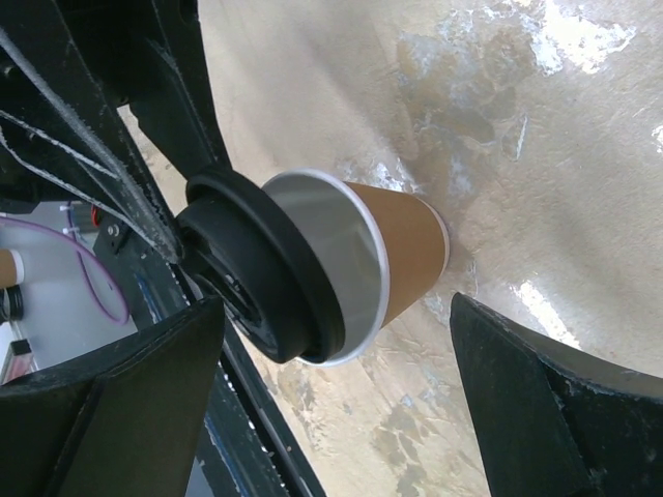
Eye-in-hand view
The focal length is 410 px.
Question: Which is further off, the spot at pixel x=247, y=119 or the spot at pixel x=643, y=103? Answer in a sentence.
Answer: The spot at pixel x=247, y=119 is farther.

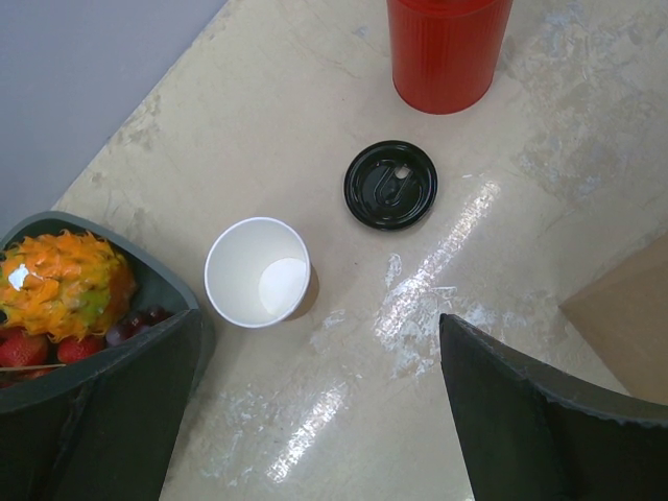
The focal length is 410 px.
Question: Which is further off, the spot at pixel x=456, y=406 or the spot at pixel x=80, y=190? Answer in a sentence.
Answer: The spot at pixel x=80, y=190 is farther.

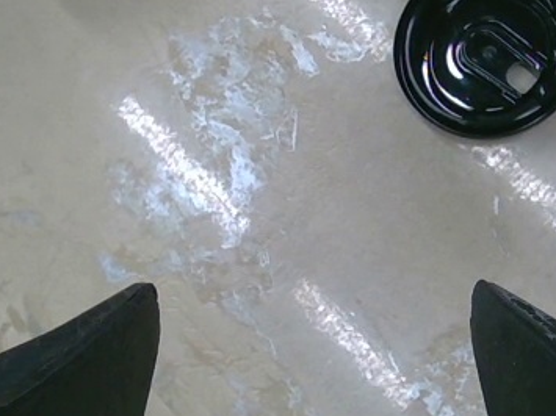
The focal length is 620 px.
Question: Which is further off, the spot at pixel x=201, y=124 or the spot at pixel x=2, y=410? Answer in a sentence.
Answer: The spot at pixel x=201, y=124 is farther.

